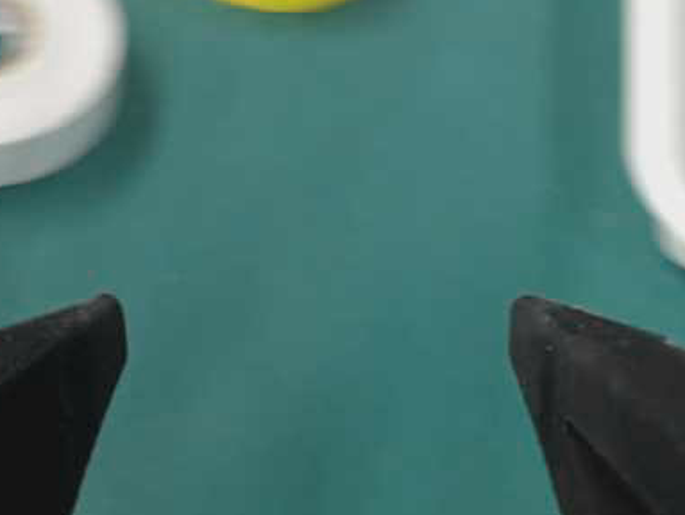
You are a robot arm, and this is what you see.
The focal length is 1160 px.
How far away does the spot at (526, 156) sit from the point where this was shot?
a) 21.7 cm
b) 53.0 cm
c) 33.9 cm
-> c
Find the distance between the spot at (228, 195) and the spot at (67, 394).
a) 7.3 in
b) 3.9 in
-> a
